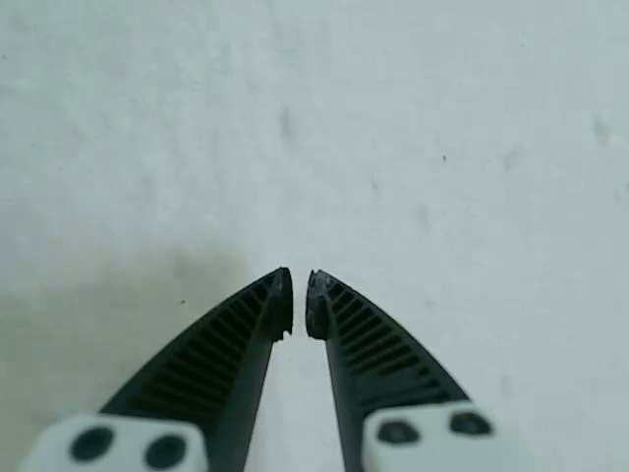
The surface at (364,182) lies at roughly 171 millimeters from the camera.
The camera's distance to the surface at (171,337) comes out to 139 millimeters.
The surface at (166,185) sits 145 millimeters from the camera.
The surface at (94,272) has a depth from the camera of 134 millimeters.
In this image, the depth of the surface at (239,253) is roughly 150 millimeters.
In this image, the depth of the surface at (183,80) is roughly 151 millimeters.
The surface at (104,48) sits 143 millimeters from the camera.
